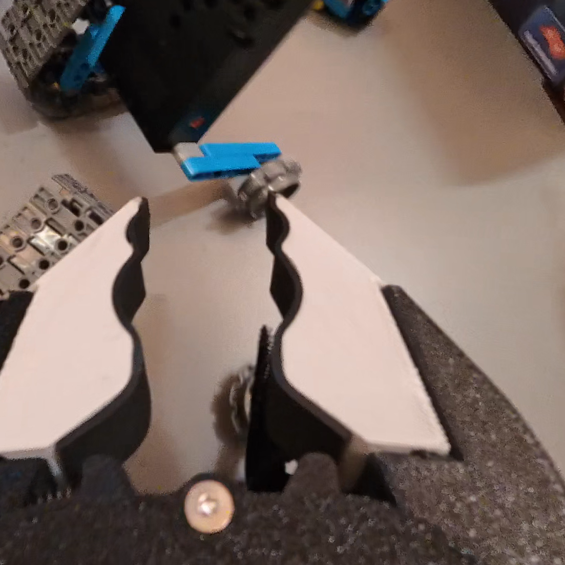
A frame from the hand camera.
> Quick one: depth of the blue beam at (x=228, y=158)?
7.6 inches or so.
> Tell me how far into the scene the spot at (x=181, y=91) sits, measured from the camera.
I'd estimate 6.0 inches.
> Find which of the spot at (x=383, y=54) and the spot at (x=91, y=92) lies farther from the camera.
It would be the spot at (x=383, y=54).
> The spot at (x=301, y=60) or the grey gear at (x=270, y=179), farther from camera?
The spot at (x=301, y=60) is farther.
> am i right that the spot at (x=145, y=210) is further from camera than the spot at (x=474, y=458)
Yes.
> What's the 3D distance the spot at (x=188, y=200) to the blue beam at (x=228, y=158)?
That's roughly 1.6 inches.
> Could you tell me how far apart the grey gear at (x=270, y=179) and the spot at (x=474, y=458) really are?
It's about 6.1 inches.
